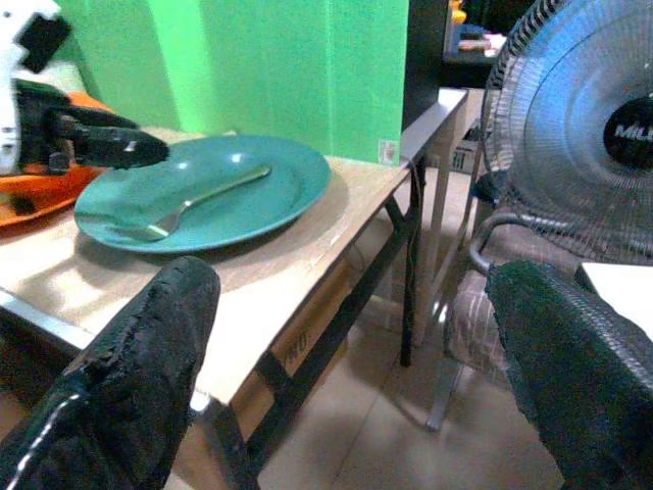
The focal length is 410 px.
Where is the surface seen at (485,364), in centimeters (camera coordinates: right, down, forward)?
(25.8, 20.0, 66.4)

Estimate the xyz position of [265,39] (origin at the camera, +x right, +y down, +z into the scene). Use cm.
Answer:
(-6.8, -22.9, 46.7)

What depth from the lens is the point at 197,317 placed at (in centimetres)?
8.7

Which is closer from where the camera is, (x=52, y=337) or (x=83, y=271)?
(x=52, y=337)

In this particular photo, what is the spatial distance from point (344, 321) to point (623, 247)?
1.584 feet

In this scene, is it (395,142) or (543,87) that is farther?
(543,87)

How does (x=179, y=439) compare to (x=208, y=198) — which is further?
(x=208, y=198)

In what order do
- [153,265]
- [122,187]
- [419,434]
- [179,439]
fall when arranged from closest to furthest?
1. [179,439]
2. [153,265]
3. [122,187]
4. [419,434]

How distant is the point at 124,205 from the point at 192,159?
3.90 inches

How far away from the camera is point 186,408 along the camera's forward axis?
7.9cm

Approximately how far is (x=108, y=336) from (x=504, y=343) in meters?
0.081

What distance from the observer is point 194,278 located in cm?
9.0

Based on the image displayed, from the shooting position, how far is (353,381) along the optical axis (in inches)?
38.86

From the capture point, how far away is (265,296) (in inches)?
11.84

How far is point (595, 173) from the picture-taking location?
22.05 inches

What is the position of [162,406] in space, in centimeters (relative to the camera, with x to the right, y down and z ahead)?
(-2.7, 2.8, 6.9)

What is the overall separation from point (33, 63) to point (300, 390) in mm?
394

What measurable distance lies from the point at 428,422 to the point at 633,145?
2.133ft

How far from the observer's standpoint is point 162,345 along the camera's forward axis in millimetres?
71

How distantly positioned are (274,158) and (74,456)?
0.421 meters

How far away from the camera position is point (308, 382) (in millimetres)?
497

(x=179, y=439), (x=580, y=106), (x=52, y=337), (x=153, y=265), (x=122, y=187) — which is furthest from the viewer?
(x=580, y=106)

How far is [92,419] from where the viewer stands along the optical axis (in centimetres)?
5.6
